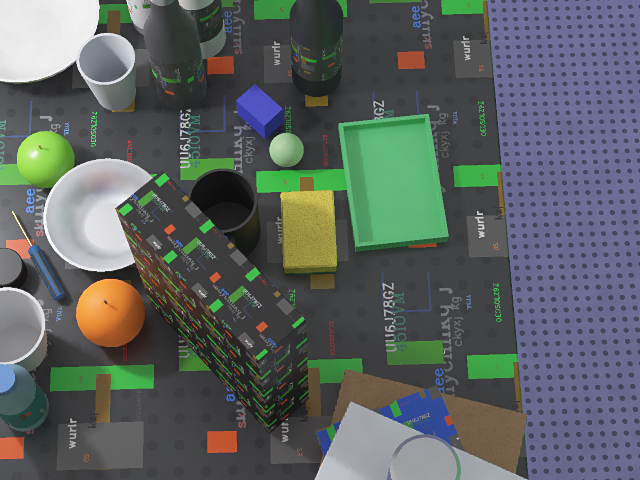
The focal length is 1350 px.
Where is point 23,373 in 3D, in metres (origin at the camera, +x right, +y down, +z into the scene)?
(-0.307, 0.138, 1.393)

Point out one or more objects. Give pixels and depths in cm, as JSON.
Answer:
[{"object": "screwdriver", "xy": [44, 267], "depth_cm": 152.1}, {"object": "cup", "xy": [109, 66], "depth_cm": 160.1}]

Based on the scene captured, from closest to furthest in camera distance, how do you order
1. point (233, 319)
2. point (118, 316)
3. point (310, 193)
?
point (233, 319), point (118, 316), point (310, 193)

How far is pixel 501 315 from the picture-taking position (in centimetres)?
151.6

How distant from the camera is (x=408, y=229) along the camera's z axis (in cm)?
155.0

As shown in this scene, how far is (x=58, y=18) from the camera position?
64.93 inches

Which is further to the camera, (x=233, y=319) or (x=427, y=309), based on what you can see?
(x=427, y=309)

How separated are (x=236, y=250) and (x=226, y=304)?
0.173ft

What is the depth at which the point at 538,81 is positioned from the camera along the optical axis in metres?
2.54

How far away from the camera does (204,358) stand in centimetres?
146.9

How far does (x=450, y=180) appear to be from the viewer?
157.6cm

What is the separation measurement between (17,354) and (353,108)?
19.11 inches

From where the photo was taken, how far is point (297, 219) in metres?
1.53

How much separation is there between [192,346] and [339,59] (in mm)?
374

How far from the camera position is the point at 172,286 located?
1.30 meters

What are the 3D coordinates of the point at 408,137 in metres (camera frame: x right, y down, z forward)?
(0.105, -0.121, 1.592)

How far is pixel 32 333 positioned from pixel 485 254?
1.706 ft

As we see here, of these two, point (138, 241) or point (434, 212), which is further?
point (434, 212)
